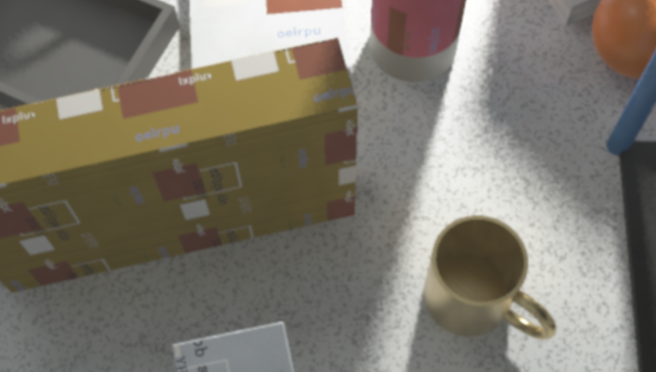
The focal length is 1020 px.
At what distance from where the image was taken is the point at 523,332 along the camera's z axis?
2.492 ft

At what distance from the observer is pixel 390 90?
867mm

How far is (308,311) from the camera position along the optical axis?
0.79 m

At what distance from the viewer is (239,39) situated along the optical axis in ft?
2.87

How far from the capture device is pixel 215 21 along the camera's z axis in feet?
2.90
